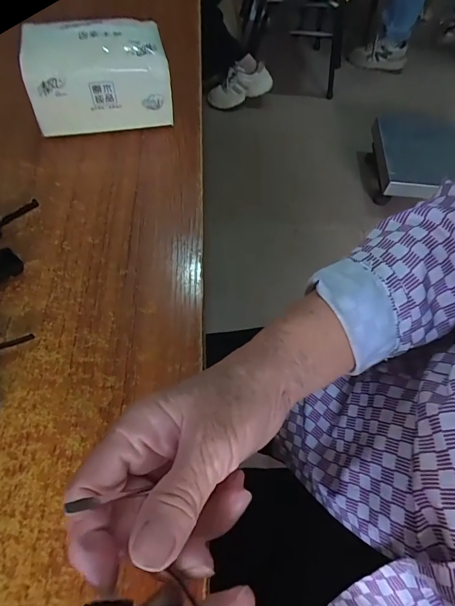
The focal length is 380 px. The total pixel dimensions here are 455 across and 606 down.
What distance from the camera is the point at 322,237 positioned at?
1.176 meters

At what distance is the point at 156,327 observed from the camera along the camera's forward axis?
0.966 feet

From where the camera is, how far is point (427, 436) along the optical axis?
245 mm

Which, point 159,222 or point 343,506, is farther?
point 159,222

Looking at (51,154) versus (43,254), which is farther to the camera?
(51,154)

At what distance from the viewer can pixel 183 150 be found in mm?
403

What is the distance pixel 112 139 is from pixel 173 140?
0.063m

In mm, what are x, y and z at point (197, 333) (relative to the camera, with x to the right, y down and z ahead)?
(-23, 24, 296)

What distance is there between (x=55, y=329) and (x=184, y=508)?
18.5 centimetres

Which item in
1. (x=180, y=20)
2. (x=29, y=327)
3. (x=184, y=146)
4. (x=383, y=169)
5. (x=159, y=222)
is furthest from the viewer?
(x=383, y=169)

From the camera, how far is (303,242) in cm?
118.8

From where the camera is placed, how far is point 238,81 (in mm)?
1328

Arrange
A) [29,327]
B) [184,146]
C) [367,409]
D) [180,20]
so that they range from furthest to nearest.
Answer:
[180,20] → [184,146] → [367,409] → [29,327]

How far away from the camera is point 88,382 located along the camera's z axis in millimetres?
272

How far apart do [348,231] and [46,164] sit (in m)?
0.958

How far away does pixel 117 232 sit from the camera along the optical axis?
1.118ft

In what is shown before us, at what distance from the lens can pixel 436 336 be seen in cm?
28.1

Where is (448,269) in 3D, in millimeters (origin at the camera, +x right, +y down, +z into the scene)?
(154, -23, 267)

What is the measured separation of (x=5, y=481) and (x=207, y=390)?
0.150m

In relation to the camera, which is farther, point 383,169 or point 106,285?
point 383,169

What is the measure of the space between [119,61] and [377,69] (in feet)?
4.916

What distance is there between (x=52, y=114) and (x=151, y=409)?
1.081 ft

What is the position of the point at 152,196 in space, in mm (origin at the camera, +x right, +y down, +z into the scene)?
(-72, -103, 370)
